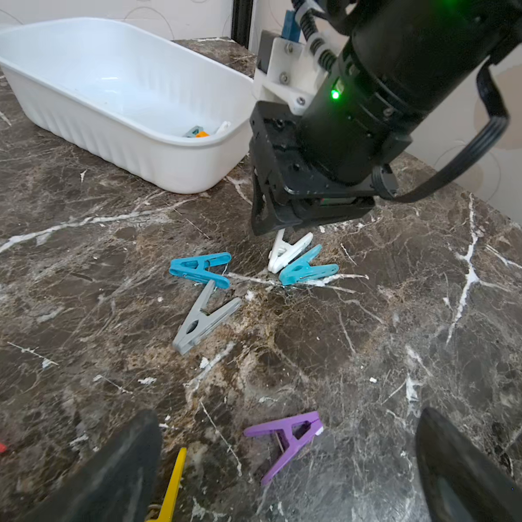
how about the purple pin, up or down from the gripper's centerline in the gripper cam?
down
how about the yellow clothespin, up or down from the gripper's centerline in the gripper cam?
down
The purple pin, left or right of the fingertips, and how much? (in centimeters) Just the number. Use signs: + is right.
-0.2
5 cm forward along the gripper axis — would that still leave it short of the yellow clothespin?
no
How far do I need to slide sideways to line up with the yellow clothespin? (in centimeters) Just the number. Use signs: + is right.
-5.6
